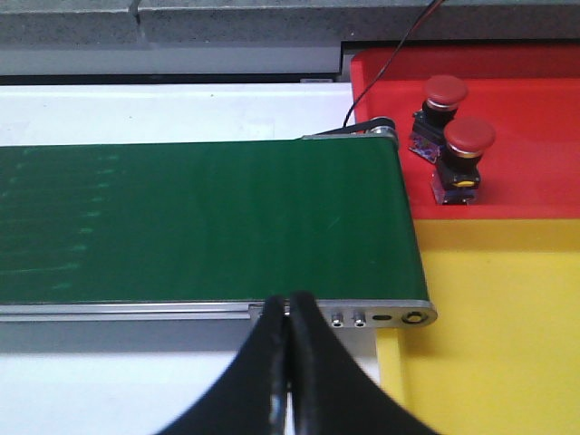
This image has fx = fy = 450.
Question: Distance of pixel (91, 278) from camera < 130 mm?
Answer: no

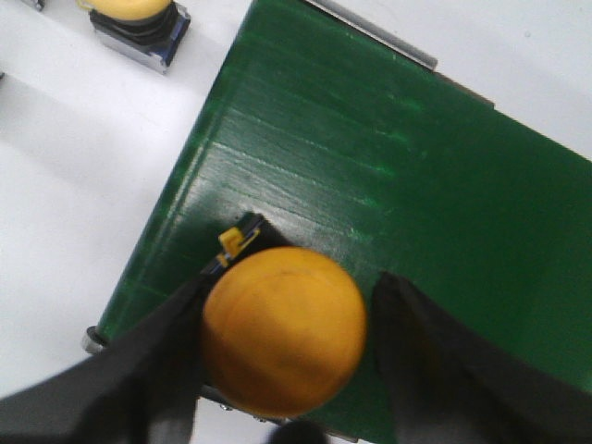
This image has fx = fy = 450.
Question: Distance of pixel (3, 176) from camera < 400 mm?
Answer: yes

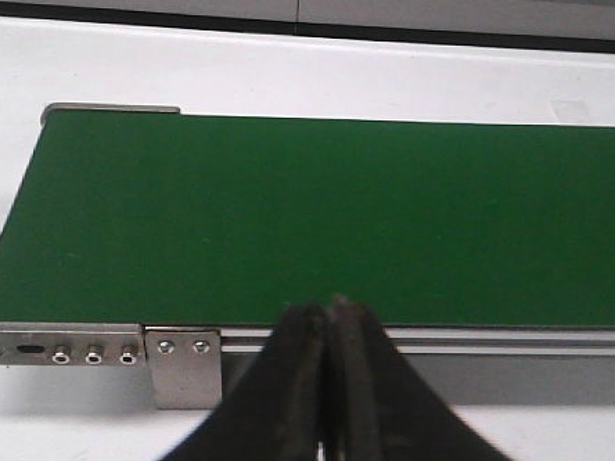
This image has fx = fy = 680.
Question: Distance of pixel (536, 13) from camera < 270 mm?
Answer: no

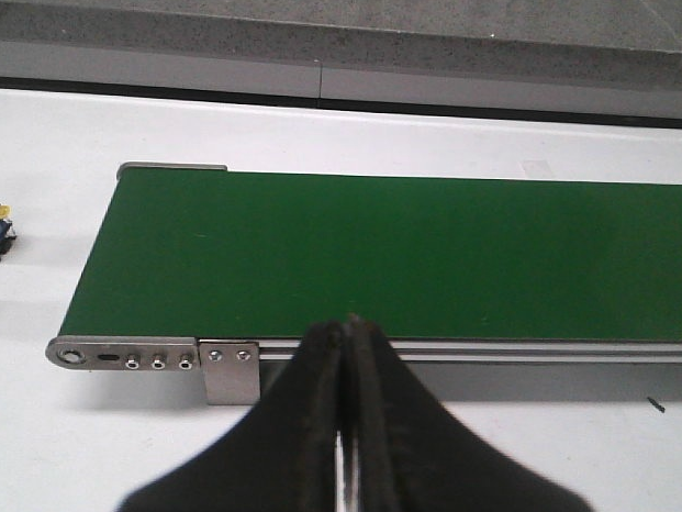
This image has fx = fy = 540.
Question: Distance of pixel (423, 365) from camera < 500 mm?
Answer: yes

